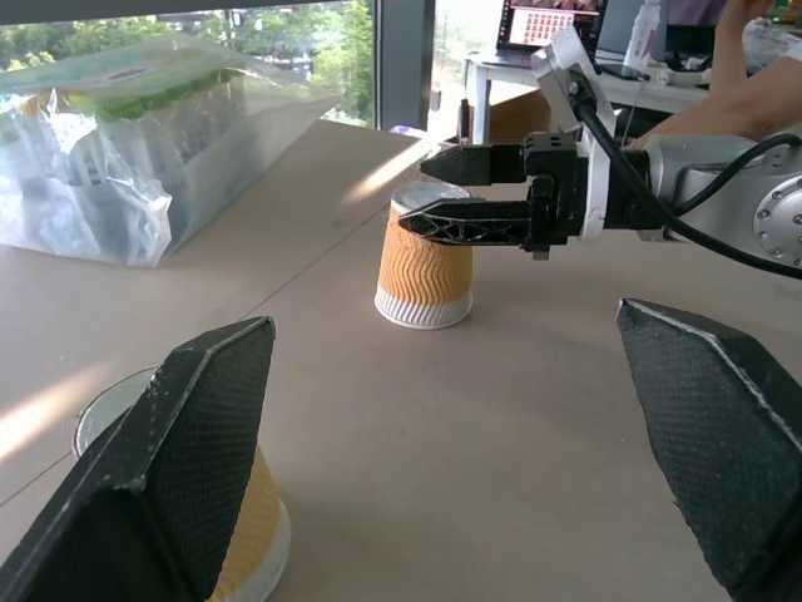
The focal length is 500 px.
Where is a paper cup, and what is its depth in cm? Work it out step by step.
Location: (424, 276)
Opposite edges: (382, 255), (471, 255)
Apparent span = 471 - 382 = 89 px
Real span ≈ 6.3 cm
Distance from the camera = focal length · real span / apparent span = 500 · 6.3 / 89 = 35.4 cm
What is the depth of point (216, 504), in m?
0.071
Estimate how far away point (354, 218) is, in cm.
49.2
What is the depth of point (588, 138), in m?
0.261
